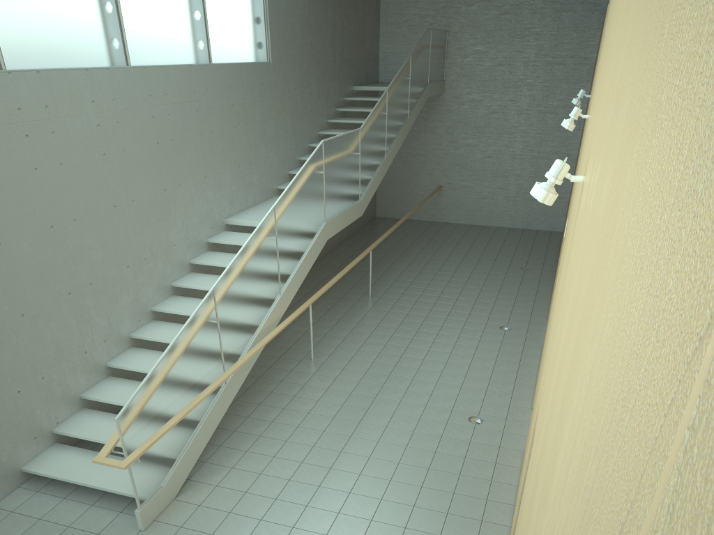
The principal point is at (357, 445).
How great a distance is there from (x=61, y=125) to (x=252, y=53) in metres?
4.18

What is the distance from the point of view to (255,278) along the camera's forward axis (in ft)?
21.4

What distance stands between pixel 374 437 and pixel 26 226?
12.9 feet

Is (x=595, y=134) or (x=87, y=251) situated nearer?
(x=595, y=134)

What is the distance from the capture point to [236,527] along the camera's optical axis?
17.7 feet

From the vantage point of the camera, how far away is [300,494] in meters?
5.79

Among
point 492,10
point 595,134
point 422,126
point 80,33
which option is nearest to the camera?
point 595,134

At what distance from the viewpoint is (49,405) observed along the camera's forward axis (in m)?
6.06

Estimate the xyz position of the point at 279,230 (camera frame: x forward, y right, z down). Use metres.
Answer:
(6.87, -0.90, -2.48)

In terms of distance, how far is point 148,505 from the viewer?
17.5ft

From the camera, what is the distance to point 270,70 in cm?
903

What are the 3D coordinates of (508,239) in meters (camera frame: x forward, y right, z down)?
(13.61, 3.49, -4.71)

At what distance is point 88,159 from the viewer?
5.96 metres

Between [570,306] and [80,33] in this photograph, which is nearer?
[570,306]

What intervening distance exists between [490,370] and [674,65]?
7.80 m

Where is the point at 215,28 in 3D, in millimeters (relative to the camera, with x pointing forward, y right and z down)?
(7610, -1823, -5346)

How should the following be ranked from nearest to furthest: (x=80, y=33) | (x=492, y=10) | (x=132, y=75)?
1. (x=80, y=33)
2. (x=132, y=75)
3. (x=492, y=10)

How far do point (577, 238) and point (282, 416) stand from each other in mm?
5329

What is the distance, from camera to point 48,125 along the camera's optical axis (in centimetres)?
545

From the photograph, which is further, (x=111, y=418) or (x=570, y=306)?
(x=111, y=418)

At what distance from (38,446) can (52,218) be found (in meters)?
2.24

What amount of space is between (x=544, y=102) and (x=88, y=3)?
10425 mm

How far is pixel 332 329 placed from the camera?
9224 millimetres
